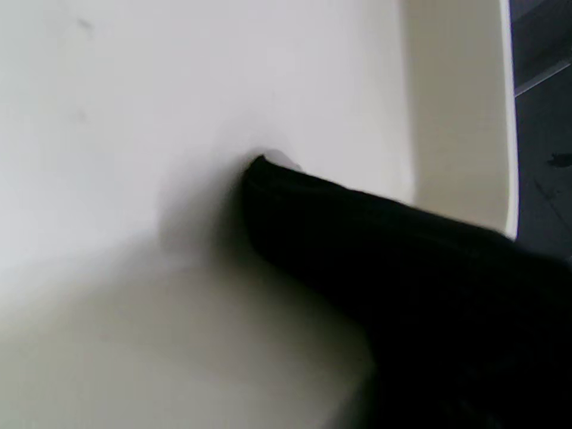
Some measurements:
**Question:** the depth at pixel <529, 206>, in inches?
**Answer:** Approximately 85.7 inches.

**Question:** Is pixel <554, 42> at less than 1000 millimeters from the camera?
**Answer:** no

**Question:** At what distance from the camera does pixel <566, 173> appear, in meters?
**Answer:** Maybe 2.104 meters.

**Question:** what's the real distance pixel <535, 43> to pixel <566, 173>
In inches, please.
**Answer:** I get 36.4 inches.

